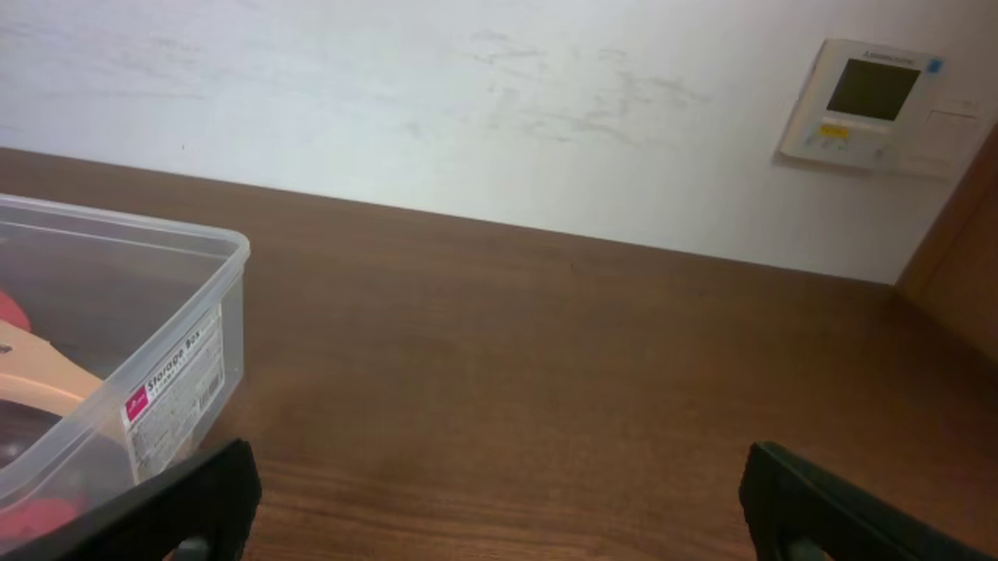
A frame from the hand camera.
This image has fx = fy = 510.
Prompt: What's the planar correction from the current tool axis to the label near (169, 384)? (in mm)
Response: 150 millimeters to the left, then 68 millimeters down

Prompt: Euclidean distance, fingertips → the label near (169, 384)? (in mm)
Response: 202 millimeters

